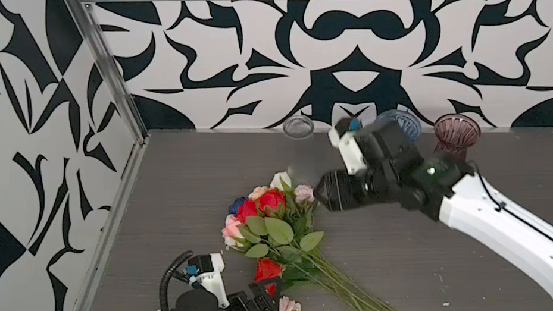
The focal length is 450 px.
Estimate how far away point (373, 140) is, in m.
0.623
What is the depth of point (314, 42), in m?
1.077
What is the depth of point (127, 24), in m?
1.027
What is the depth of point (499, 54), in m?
1.115
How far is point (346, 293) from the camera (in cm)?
89.7
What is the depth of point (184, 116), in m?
1.247
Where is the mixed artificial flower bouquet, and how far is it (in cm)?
(319, 307), 91.8 cm
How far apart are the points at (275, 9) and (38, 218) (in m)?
0.650
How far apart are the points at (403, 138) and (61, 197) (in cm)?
75.1
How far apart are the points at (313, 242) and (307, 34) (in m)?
0.496
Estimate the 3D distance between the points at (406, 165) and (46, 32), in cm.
77.3
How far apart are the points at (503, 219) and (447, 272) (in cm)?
47.4
